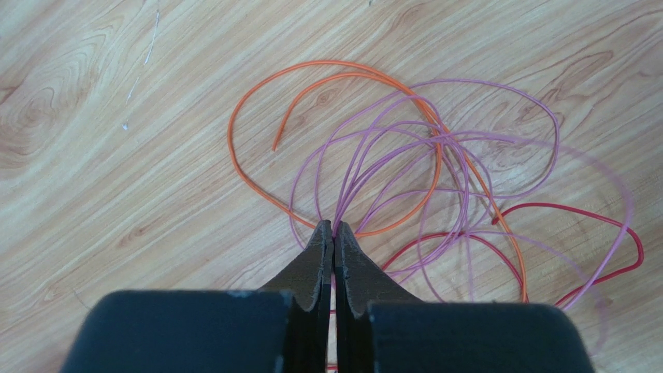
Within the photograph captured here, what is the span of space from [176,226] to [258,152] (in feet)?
0.237

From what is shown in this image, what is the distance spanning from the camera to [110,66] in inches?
8.07

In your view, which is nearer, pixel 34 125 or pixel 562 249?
pixel 562 249

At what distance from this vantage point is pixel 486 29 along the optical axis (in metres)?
0.175

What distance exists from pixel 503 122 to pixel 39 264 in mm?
312

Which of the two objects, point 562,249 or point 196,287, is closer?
point 562,249

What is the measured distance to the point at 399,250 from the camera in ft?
0.641

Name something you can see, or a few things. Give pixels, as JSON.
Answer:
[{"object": "orange cable", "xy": [230, 143]}, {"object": "purple cable", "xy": [445, 138]}]

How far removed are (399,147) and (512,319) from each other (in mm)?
162

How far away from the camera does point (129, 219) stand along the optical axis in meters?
0.216

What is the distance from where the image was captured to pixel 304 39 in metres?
0.188

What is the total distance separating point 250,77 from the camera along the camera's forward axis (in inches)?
7.67

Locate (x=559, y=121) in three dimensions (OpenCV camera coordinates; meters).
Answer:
(0.118, -0.036, 0.176)

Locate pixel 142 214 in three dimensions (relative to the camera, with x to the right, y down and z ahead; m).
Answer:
(-0.125, 0.016, 0.214)

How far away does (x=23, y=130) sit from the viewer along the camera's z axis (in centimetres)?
21.8

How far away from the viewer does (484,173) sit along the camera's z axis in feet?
0.604

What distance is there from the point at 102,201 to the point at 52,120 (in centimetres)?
6.1

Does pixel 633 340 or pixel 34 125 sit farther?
pixel 34 125
